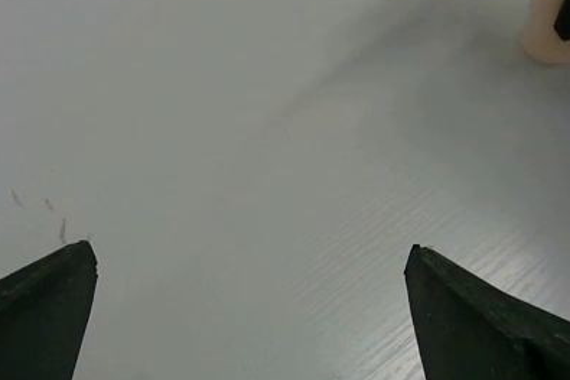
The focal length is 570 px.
To bring the tool in line with the beige egg-shaped sponge, nudge it right.
Projected onto the approach axis, the distance from the fingertips to the beige egg-shaped sponge comes to 21 centimetres.
